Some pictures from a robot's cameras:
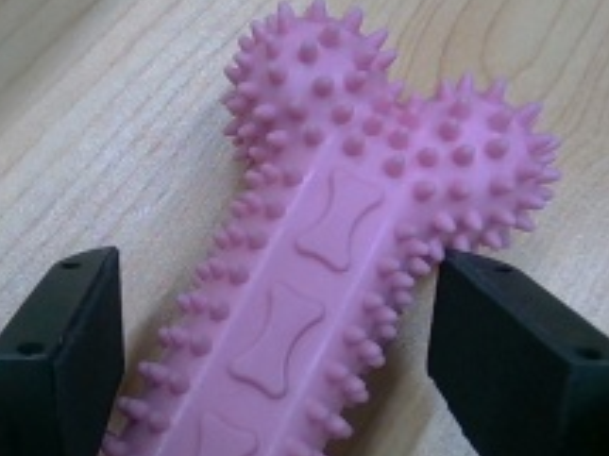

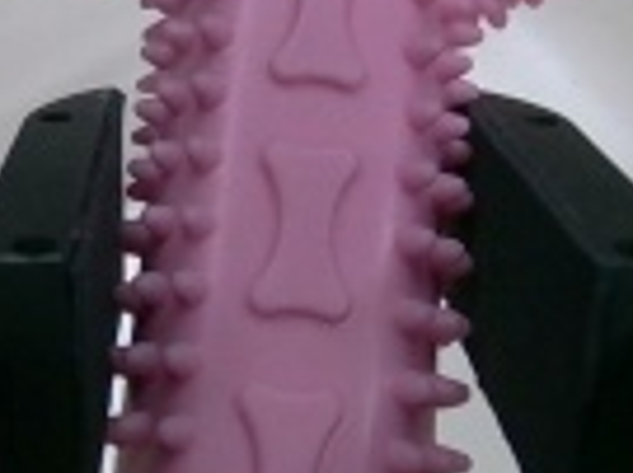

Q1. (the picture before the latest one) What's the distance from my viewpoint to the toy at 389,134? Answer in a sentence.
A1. Its depth is about 4 inches.

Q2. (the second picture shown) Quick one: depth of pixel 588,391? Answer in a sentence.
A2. Its depth is about 3 inches.

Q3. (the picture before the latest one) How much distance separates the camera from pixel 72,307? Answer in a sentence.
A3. Its depth is about 3 inches.

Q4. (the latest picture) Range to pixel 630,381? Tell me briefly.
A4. 3 inches from the camera.

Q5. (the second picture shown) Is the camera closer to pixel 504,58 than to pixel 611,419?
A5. no

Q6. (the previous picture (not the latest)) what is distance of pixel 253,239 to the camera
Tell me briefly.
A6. Roughly 3 inches.

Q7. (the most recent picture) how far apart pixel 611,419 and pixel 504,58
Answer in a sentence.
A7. I'd say 9 inches.

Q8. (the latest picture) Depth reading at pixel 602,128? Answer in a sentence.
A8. The depth is 11 inches.

